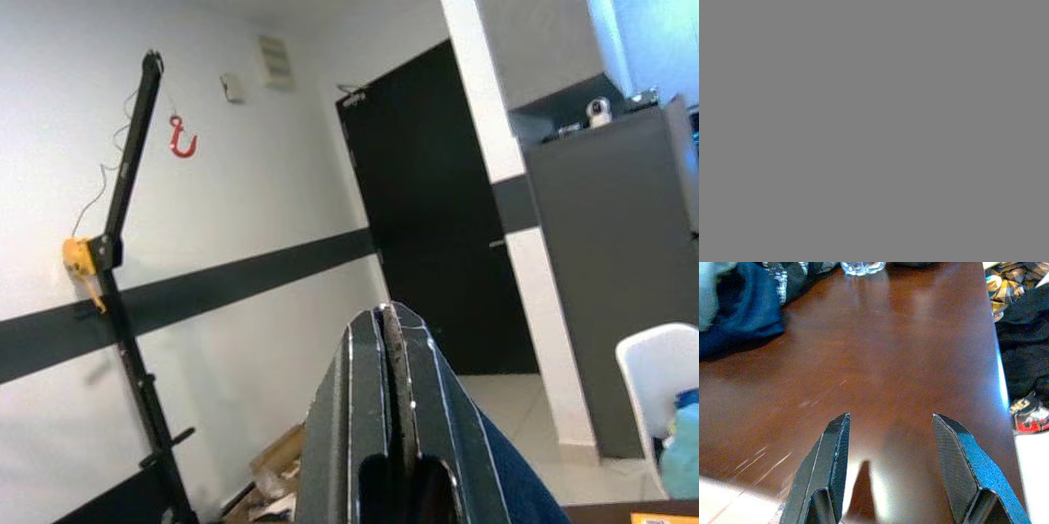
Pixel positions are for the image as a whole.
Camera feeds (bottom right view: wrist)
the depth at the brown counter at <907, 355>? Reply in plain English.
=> From the viewpoint of this photo, the brown counter at <907, 355> is 0.226 metres away.
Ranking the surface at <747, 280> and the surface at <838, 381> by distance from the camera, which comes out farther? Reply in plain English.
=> Of the surface at <747, 280> and the surface at <838, 381>, the more remote from the camera is the surface at <747, 280>.
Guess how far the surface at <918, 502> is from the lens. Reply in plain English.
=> The distance from the camera to the surface at <918, 502> is 0.124 metres.
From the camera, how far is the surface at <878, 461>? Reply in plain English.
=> The camera is separated from the surface at <878, 461> by 0.145 metres.
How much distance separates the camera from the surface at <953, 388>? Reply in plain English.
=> Looking through the camera, the surface at <953, 388> is about 0.186 metres away.
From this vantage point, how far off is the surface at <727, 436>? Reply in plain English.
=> The surface at <727, 436> is at a depth of 0.177 metres.
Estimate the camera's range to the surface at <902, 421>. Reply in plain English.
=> The surface at <902, 421> is at a depth of 0.168 metres.
